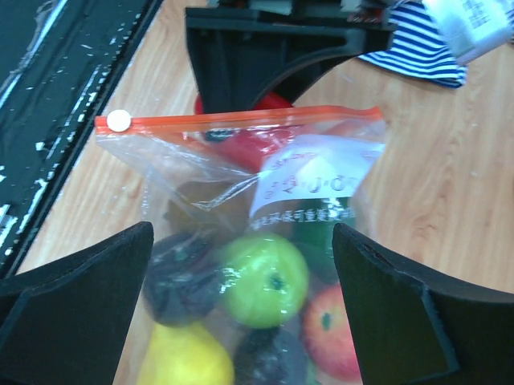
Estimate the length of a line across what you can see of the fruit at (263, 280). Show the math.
Physical span ≈ 6.4 cm
Edges: (224, 282), (308, 278)
Span in the image = sqrt((308 - 224)^2 + (282 - 278)^2) = 84 px
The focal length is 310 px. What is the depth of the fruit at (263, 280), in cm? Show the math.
Depth = focal length * physical span / span in the image = 310 * 6.4 / 84 = 23.6 cm
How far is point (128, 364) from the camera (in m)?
0.27
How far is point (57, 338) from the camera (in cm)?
7.9
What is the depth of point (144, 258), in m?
0.14
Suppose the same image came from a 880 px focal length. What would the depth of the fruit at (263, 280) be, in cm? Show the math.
Depth = focal length * physical span / span in the image = 880 * 6.4 / 84 = 67.0 cm
